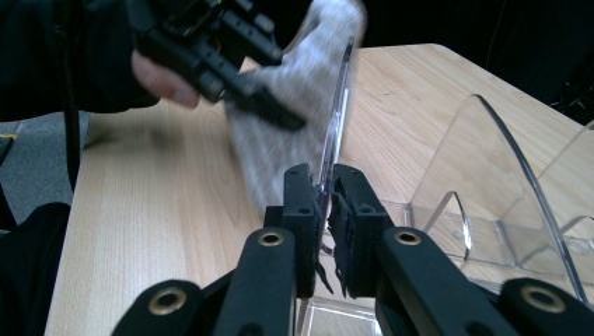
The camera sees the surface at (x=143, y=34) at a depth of 19.0 cm.
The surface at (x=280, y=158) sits 23.2 cm from the camera.
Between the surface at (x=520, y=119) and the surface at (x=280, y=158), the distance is 36.5 cm.
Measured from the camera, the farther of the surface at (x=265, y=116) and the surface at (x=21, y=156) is the surface at (x=21, y=156).
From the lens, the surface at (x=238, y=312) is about 4.9 cm away.
